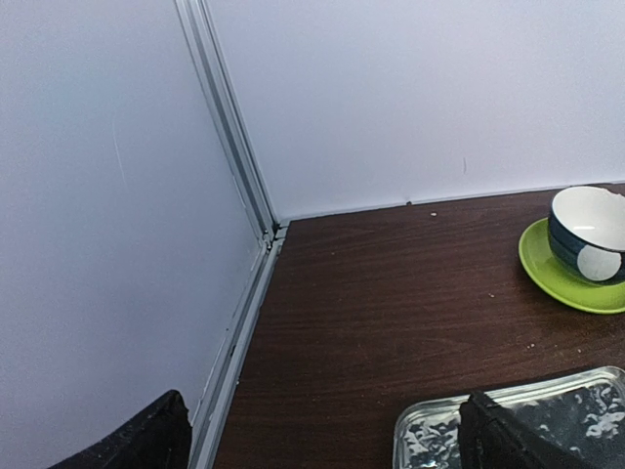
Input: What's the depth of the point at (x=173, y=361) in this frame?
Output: 0.266 metres
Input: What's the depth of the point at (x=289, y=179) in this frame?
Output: 0.486 metres
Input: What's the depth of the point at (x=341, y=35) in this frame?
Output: 0.364 metres
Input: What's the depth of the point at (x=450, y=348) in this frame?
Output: 0.249 metres
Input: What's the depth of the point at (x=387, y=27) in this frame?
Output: 0.350 metres
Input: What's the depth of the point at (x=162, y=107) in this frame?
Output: 0.302 metres
